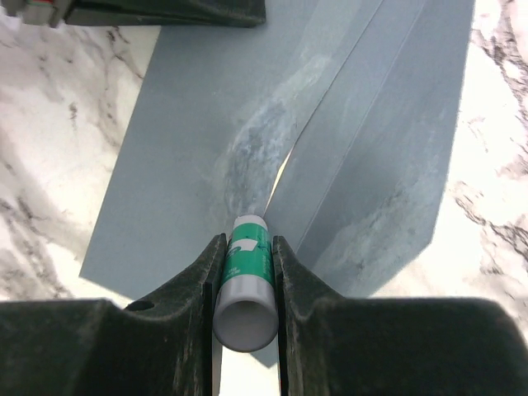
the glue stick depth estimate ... 10cm
